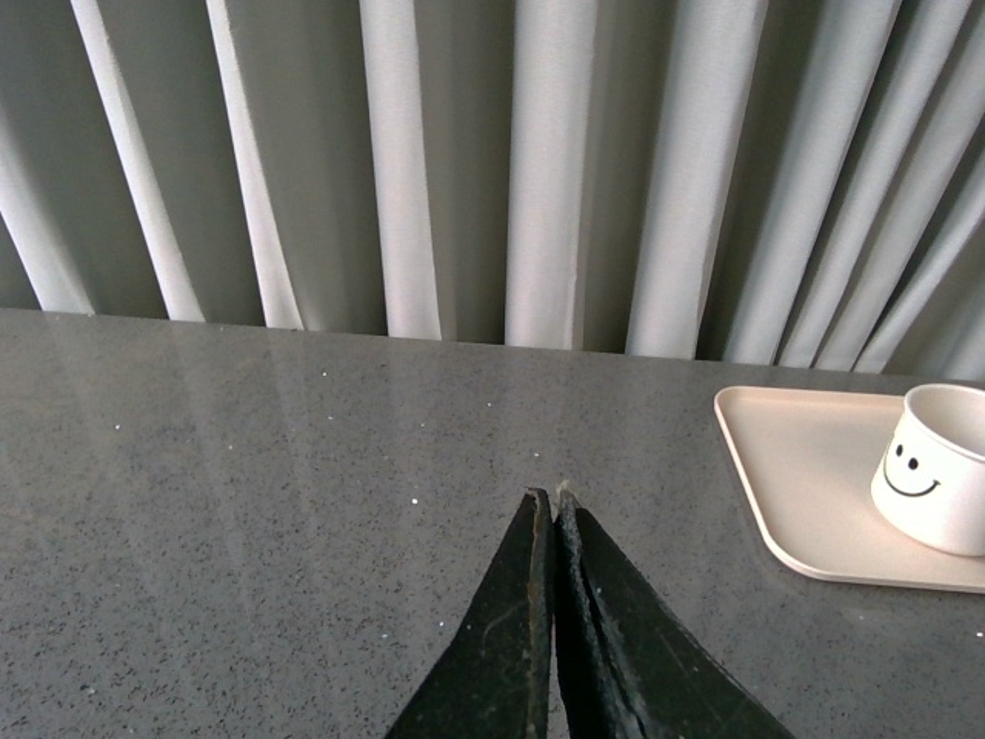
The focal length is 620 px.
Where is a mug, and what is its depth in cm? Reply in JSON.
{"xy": [928, 481], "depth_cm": 40.1}
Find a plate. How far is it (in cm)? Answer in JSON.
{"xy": [805, 447], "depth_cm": 52.0}
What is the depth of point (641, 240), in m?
0.61
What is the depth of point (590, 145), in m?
0.54
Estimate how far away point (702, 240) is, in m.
0.57
